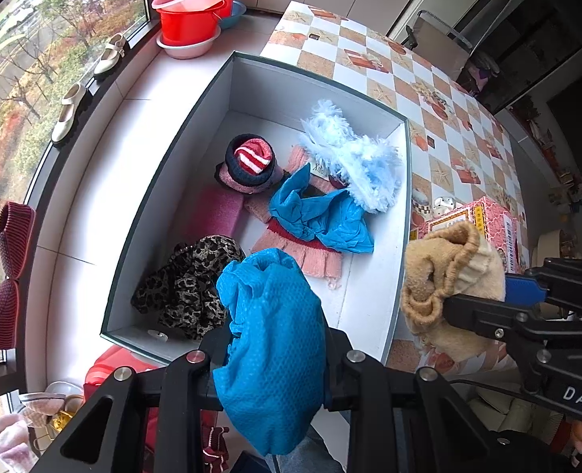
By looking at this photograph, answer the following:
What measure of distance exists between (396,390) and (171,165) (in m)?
0.199

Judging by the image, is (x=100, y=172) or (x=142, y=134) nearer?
(x=100, y=172)

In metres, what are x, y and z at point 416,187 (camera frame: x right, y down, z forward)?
(0.196, -0.077, 0.343)

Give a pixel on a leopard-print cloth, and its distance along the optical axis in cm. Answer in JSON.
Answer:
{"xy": [189, 287], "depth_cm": 18.3}

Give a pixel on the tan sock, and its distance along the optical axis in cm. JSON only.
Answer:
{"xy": [441, 287], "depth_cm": 10.6}

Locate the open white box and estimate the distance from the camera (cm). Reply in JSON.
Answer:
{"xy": [313, 95], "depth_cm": 24.0}

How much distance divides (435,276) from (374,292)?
10.5cm

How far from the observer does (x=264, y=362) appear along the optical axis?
6.3 cm

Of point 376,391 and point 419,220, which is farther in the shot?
point 419,220

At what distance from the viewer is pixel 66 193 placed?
2.004 ft

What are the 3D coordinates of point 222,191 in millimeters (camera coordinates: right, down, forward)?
(-67, -44, 233)

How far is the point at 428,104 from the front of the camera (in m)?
0.422

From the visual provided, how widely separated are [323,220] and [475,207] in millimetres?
157

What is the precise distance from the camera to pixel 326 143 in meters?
0.238

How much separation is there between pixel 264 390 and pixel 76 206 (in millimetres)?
1018

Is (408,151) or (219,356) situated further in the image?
(408,151)

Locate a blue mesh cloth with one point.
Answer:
[273, 335]

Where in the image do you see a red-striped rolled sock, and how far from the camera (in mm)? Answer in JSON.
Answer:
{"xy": [253, 159], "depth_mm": 202}

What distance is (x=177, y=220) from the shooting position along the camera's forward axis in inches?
8.97

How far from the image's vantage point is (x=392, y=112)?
23.2cm

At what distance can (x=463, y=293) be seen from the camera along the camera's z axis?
0.106 m

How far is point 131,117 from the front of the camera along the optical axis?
0.800m
